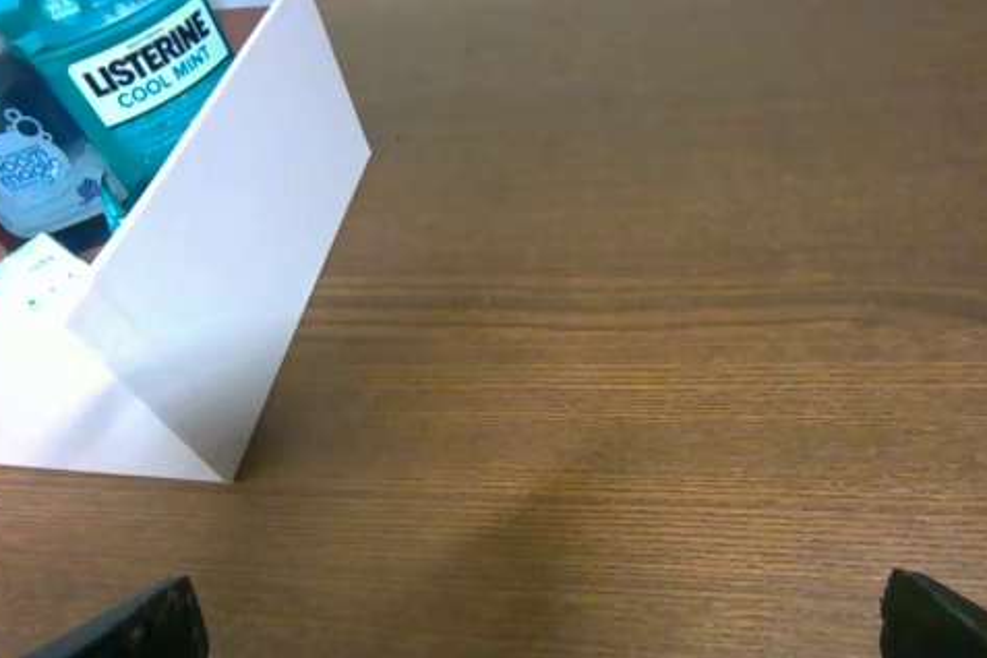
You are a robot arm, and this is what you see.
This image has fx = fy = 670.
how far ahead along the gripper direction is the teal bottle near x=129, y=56 Approx. 0.197 metres.
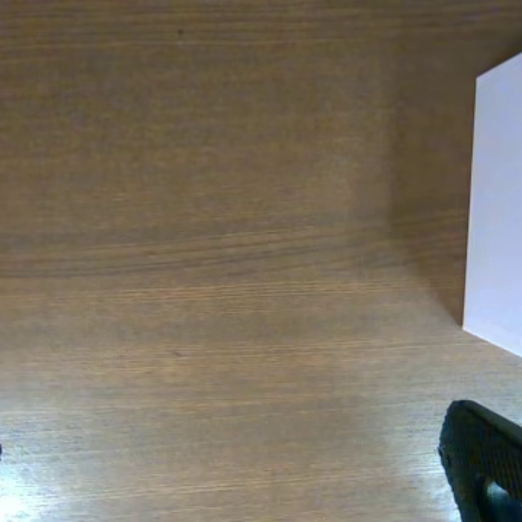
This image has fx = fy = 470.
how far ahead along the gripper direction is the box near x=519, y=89 Approx. 0.240 metres.
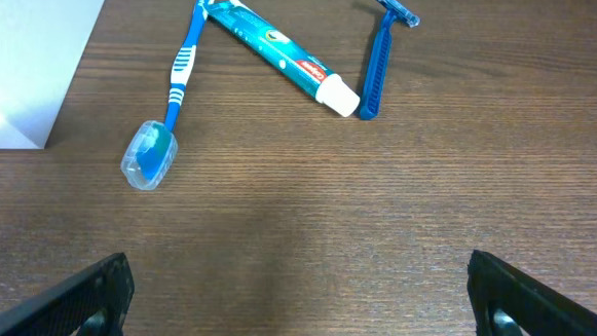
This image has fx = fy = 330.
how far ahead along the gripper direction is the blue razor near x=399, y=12 Approx. 0.217 metres.
